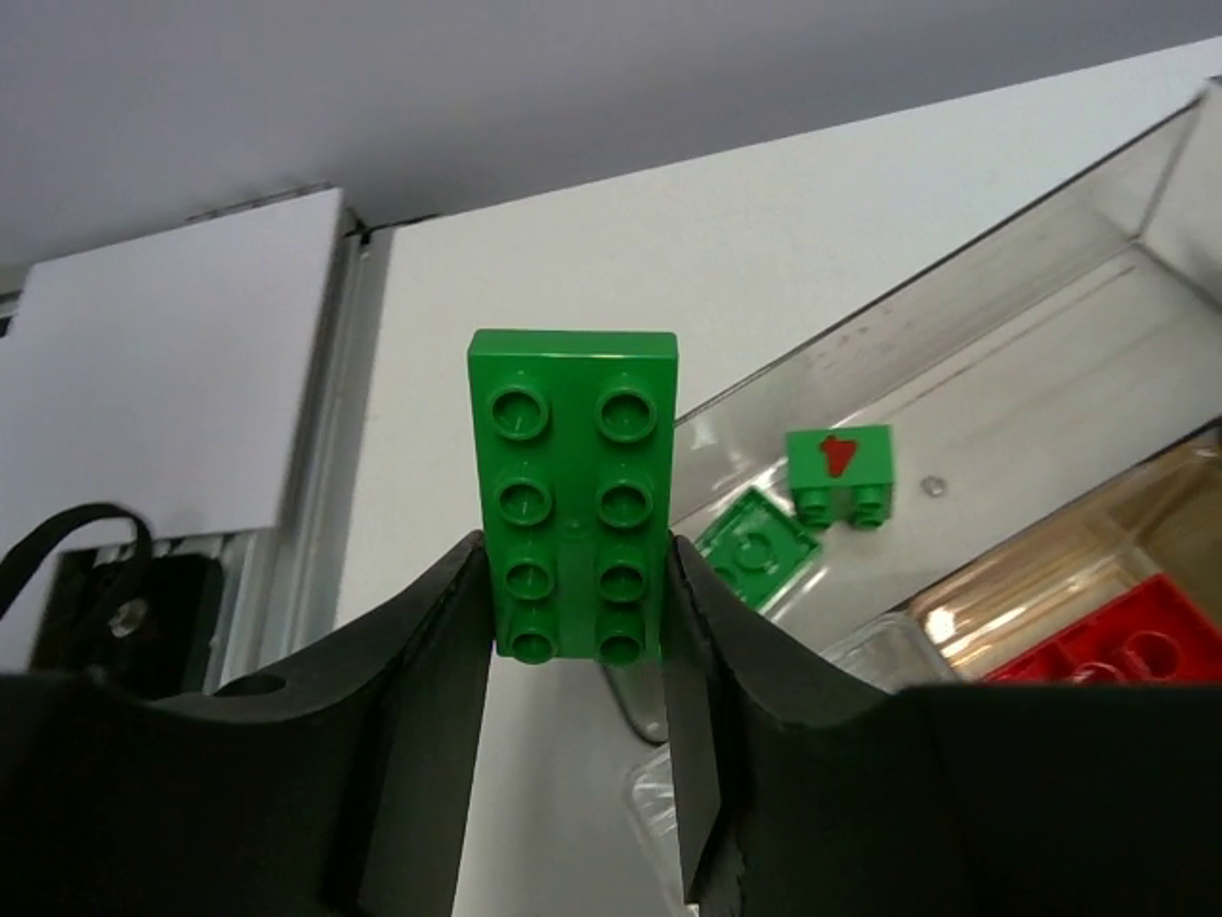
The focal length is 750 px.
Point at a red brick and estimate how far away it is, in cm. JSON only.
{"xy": [1117, 650], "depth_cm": 19.1}
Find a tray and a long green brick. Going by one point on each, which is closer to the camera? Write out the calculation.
Tray: at (1070, 306), depth ≈ 25.5 cm
Long green brick: at (573, 449), depth ≈ 11.9 cm
Depths: 11.9 < 25.5
Closer to the camera: long green brick
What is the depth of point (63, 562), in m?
0.347
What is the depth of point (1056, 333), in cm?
25.3
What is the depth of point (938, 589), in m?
0.174
